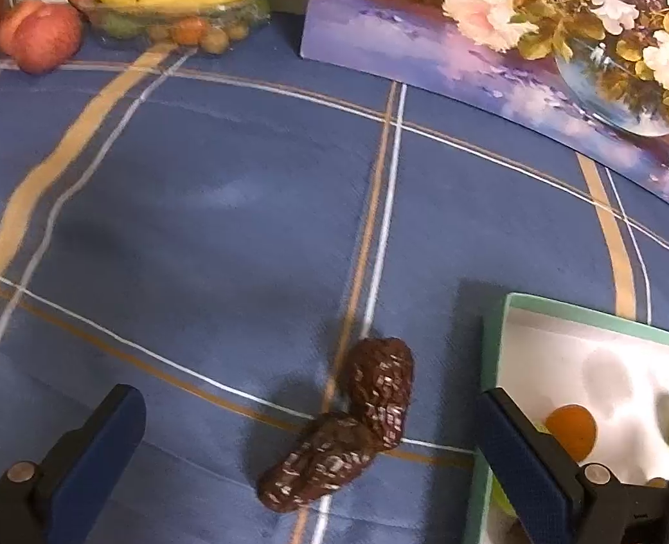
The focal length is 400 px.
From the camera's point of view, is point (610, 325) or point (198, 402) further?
point (610, 325)

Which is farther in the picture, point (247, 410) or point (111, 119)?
point (111, 119)

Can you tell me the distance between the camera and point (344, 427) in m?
0.155

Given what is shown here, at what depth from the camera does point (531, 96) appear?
1.029 ft

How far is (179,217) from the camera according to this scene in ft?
0.732

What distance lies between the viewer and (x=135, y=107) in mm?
263

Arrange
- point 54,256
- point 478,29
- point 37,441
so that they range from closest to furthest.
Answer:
1. point 37,441
2. point 54,256
3. point 478,29

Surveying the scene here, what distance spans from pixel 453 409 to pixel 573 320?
10.0 centimetres

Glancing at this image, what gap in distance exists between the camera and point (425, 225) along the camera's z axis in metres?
0.250

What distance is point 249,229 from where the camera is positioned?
22.8cm

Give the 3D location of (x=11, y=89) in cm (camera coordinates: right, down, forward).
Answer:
(-31.8, -18.5, 26.2)

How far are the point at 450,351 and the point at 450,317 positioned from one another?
0.021m

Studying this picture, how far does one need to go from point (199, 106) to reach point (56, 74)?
0.582 ft

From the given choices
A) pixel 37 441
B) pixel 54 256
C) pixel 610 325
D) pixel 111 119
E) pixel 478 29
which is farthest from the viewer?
pixel 478 29

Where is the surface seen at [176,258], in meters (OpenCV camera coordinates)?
(-0.089, -0.007, 0.210)

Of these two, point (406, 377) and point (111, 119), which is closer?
point (406, 377)

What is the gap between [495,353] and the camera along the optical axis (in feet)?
0.627

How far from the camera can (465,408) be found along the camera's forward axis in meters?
0.199

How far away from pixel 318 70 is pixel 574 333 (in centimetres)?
29.5

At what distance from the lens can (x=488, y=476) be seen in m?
0.155

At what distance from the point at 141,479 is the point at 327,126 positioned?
259mm

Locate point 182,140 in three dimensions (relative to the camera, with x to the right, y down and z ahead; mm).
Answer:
(-106, -93, 253)

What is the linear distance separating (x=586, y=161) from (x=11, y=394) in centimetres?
50.7
